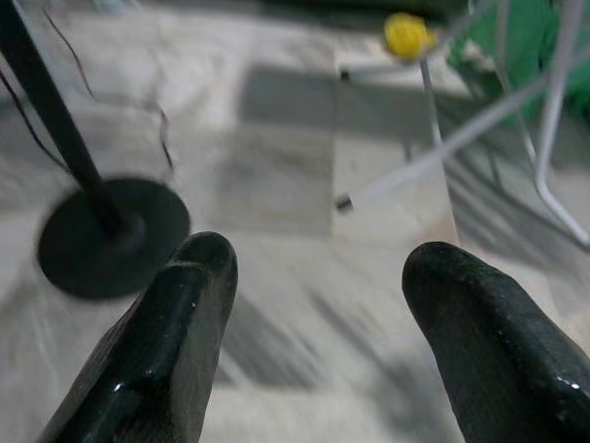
> Camera-to-point at x=131, y=247 range, in cm? Just the number.
79
> Find the depth of the point at x=435, y=218. In cm, please. Just the number.
92
> Range to the point at x=493, y=210, in cm? Just the number.
95
